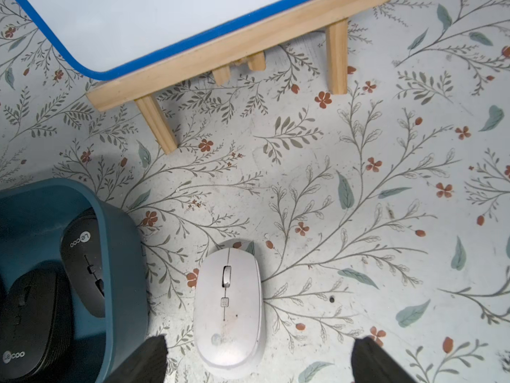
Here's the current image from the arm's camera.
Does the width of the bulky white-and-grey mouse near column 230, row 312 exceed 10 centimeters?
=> no
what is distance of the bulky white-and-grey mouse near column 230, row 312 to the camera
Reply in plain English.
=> Around 19.3 centimeters.
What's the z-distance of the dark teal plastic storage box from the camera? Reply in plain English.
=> About 23.6 centimeters.
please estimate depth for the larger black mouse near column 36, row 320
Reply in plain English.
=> 21.4 centimeters or so.
